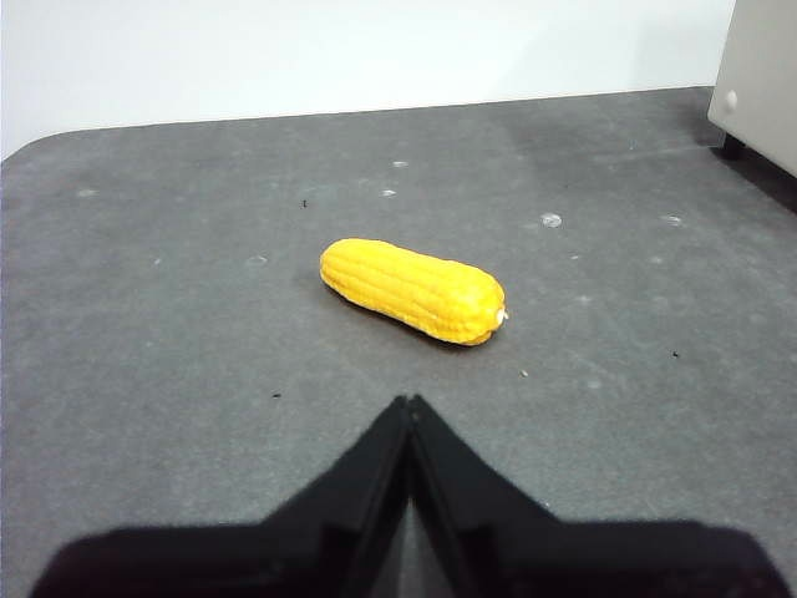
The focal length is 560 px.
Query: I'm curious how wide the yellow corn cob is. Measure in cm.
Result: 4.2 cm
